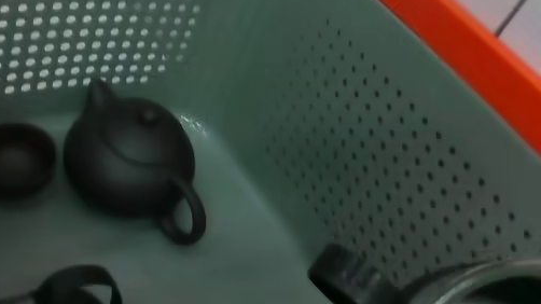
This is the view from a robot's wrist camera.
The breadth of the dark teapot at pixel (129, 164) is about 80 millimeters.
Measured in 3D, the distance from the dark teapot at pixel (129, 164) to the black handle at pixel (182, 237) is 55 millimeters.
